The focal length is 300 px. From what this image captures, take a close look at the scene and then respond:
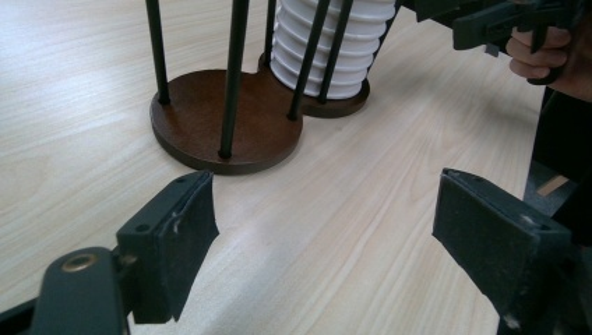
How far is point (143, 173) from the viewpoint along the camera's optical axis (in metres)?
0.18

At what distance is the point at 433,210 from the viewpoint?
21.6cm

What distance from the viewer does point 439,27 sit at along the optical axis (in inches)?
19.77

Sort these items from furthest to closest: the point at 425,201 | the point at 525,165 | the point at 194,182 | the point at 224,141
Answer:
1. the point at 525,165
2. the point at 425,201
3. the point at 224,141
4. the point at 194,182

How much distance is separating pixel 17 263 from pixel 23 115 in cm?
10.5

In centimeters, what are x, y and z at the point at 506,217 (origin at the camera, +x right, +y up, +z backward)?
(5.0, -1.2, -7.1)

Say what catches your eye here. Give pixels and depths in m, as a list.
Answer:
- cups (328, 48): 0.221 m

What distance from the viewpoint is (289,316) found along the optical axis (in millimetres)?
146

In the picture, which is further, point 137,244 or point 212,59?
point 212,59

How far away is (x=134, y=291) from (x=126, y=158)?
14.5cm

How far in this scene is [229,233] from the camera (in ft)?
0.55

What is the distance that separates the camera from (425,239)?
7.73 inches

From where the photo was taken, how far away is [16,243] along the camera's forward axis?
0.463 feet

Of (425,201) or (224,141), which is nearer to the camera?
(224,141)

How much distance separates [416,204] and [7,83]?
295 mm

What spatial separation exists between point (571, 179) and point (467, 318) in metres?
1.67

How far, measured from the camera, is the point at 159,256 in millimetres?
64

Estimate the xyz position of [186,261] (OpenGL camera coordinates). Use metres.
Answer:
(-0.028, -0.024, -0.077)
